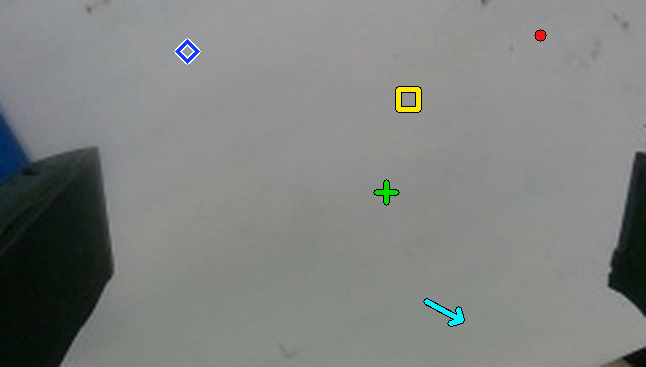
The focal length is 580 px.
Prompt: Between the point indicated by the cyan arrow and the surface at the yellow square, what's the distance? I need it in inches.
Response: 3.7 inches

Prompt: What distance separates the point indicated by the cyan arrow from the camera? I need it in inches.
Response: 9.5 inches

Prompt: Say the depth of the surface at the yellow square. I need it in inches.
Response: 8.7 inches

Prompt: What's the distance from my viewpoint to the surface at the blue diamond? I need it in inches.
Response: 8.7 inches

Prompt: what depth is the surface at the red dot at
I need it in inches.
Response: 8.4 inches

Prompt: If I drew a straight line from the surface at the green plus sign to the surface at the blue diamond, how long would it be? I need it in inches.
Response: 3.8 inches

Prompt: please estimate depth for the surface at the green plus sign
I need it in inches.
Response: 9.1 inches

